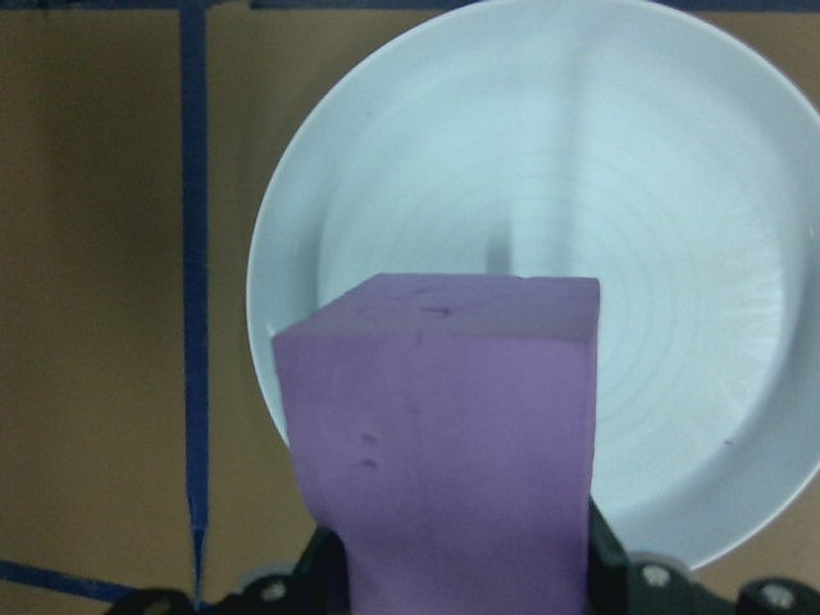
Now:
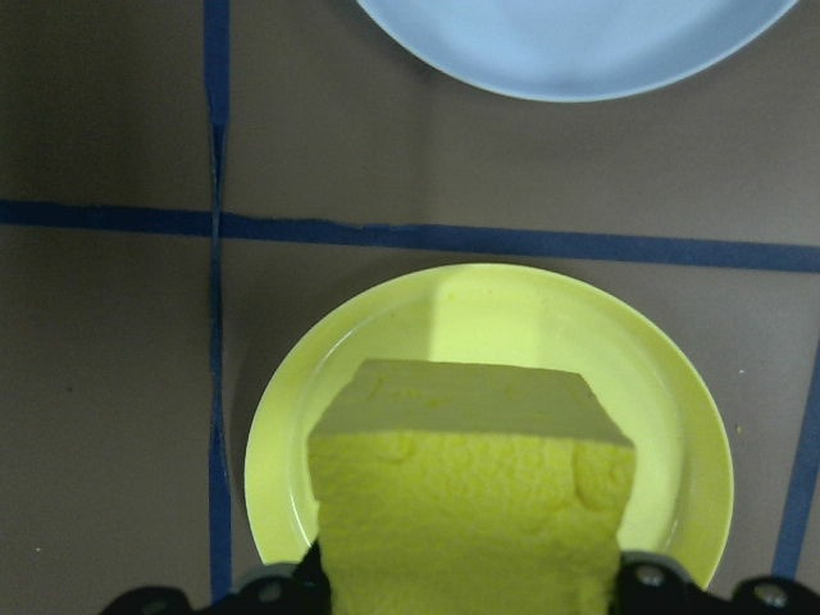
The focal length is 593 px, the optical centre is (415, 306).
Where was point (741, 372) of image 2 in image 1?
out of view
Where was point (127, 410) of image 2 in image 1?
out of view
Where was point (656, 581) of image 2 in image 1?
on the gripper
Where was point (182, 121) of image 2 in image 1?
[174, 519]
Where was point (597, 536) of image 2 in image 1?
moved
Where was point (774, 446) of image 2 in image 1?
out of view
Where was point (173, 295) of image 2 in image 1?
out of view
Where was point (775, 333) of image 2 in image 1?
out of view
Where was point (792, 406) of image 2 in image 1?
out of view
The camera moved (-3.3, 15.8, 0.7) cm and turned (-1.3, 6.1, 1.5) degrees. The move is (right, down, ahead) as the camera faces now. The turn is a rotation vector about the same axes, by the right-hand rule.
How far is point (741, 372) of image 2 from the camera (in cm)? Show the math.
In image 1: out of view, so can't triangulate
Depth by eye ≈ 22.9 cm
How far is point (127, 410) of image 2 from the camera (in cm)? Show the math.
In image 1: out of view, so can't triangulate
Depth by eye ≈ 25.7 cm
